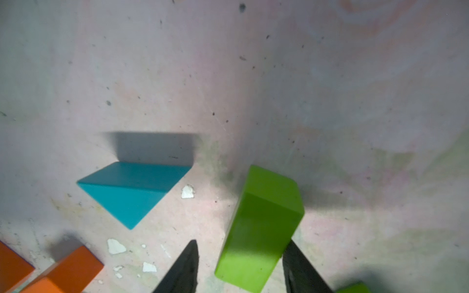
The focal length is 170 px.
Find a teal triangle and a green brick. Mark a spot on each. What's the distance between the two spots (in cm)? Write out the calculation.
Teal triangle: at (127, 187), depth ≈ 8.9 cm
Green brick: at (269, 213), depth ≈ 7.9 cm
Difference in the image plane ≈ 7.5 cm
Depth difference = 8.9 - 7.9 = 1.0 cm
Total distance = √(difference in the image plane² + depth difference²) = √(7.5² + 1.0²) = 7.6 cm
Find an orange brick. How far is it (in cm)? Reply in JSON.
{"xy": [69, 276], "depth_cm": 14.3}
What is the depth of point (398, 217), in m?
0.100
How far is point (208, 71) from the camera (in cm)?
9.1
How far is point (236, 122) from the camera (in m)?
0.097
